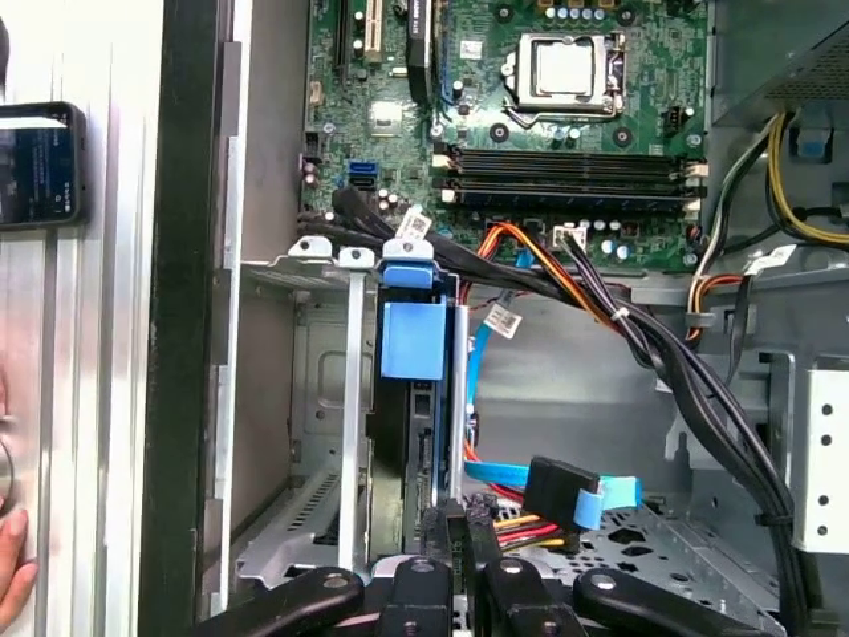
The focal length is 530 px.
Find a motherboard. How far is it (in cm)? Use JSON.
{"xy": [549, 116], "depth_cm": 32.1}
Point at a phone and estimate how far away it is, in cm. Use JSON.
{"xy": [43, 136], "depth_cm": 33.7}
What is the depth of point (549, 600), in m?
0.10
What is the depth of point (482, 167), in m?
0.31
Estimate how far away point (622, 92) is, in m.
0.32
